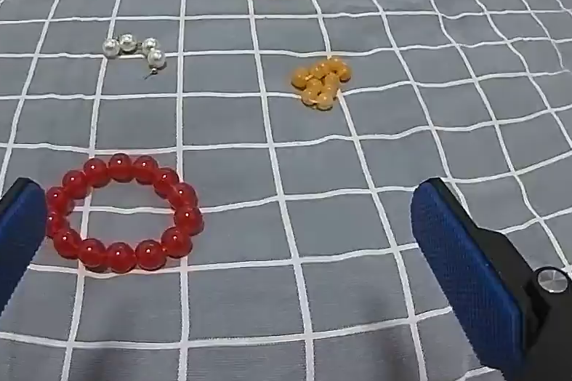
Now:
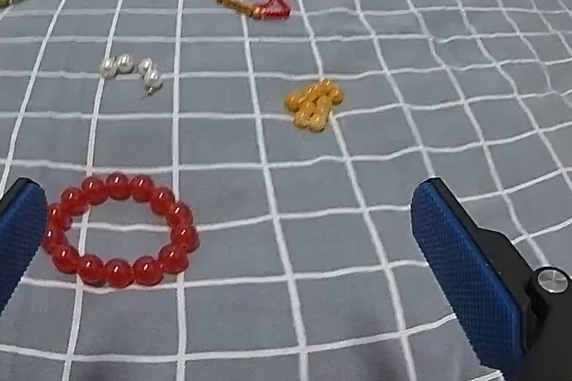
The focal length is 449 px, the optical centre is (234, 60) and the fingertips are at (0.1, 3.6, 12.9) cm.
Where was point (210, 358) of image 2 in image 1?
[213, 344]
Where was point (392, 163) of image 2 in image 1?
[400, 142]
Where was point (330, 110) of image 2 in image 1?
[338, 87]
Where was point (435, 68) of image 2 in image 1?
[445, 45]
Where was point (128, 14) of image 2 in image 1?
out of view
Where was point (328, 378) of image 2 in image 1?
[334, 366]
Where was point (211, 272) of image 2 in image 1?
[215, 255]
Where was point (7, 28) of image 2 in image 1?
[9, 11]
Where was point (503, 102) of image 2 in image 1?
[514, 81]
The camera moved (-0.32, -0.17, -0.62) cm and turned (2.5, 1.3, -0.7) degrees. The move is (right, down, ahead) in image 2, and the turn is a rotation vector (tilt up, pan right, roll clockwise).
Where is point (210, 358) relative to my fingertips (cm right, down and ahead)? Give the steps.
Same point in image 1: (213, 344)
Lens distortion: too large to triangulate
Estimated depth ≈ 15.2 cm
Right of the camera ≈ -1.0 cm
Down from the camera ≈ 12.0 cm
Offset = (right, down, depth) − fingertips = (-1.0, 12.0, 15.2) − (0.1, 3.6, 12.9) = (-1.1, 8.4, 2.3) cm
Between the fingers? no
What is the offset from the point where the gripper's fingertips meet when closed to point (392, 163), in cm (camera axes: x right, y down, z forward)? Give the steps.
Same point in image 1: (400, 142)
Lens distortion: too large to triangulate
Estimated depth ≈ 24.2 cm
Right of the camera ≈ 9.1 cm
Down from the camera ≈ 5.9 cm
Offset = (right, down, depth) − fingertips = (9.1, 5.9, 24.2) − (0.1, 3.6, 12.9) = (9.0, 2.3, 11.3) cm
Between the fingers? no
